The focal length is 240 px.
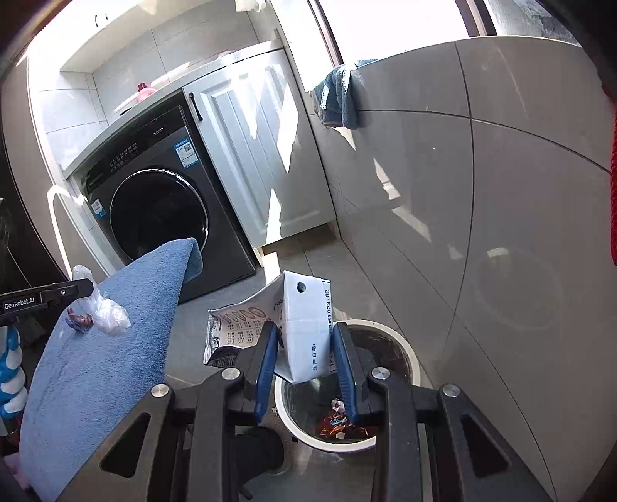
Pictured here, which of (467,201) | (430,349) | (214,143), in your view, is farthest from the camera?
(214,143)

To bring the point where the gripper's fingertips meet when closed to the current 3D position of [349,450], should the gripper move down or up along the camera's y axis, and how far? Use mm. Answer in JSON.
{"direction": "down", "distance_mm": 223}

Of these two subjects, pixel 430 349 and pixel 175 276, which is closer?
pixel 175 276

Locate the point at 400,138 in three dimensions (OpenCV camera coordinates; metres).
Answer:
(0.147, -0.200, 0.303)

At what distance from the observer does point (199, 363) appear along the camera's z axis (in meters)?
0.806

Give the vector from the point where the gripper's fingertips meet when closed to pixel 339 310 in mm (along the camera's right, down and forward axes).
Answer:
(123, 109, 694)

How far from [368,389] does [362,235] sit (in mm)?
725

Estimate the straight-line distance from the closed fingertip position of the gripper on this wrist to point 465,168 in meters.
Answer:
0.244

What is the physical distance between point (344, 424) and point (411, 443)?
1.344 feet

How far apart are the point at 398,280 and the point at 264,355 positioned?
0.547m

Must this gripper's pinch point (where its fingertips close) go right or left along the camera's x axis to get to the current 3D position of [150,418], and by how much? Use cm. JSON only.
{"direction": "left", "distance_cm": 4.8}

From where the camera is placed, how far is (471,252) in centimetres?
25.1

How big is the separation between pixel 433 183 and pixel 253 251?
925mm

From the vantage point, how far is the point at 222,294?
1088 mm

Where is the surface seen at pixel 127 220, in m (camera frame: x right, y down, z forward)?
(-0.756, -0.206, 0.794)

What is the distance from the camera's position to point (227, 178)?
2.818ft

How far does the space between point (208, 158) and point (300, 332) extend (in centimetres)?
90.9

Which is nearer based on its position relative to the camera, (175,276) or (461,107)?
(461,107)

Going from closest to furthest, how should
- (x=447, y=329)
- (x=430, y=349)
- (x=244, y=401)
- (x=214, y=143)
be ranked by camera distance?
(x=244, y=401) → (x=447, y=329) → (x=430, y=349) → (x=214, y=143)

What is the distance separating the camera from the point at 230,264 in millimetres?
1053

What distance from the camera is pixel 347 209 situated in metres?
0.824

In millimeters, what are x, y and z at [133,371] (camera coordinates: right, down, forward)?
(-211, 126, 215)

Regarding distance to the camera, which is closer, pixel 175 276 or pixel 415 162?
pixel 415 162

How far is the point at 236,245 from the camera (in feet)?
3.301

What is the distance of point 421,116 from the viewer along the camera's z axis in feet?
0.750

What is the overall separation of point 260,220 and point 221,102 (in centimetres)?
52.5

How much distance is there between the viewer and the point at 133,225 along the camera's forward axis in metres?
0.814
